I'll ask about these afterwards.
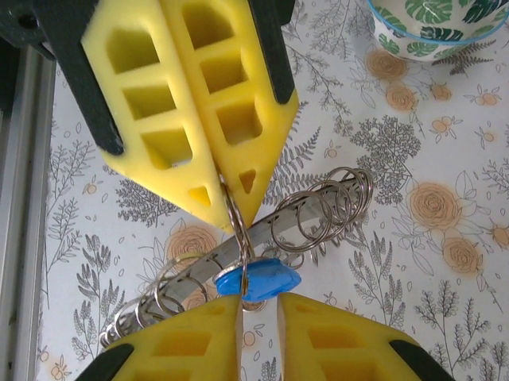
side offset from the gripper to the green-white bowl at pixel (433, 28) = Right: 177 millimeters
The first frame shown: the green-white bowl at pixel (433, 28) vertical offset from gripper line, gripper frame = Up: 89 millimeters
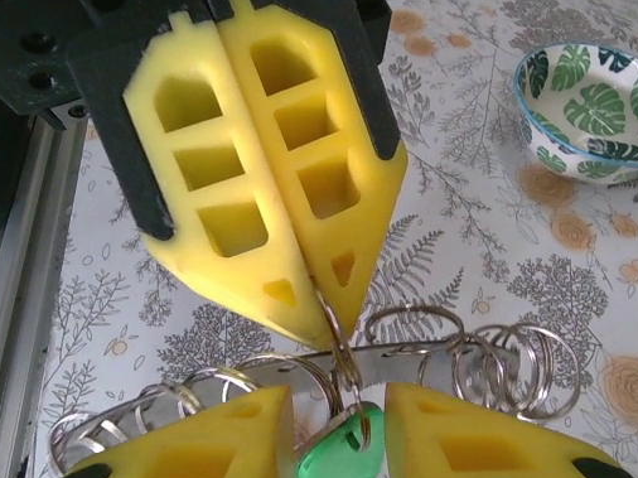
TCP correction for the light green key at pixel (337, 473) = Left: 0 millimeters / down: 25 millimeters
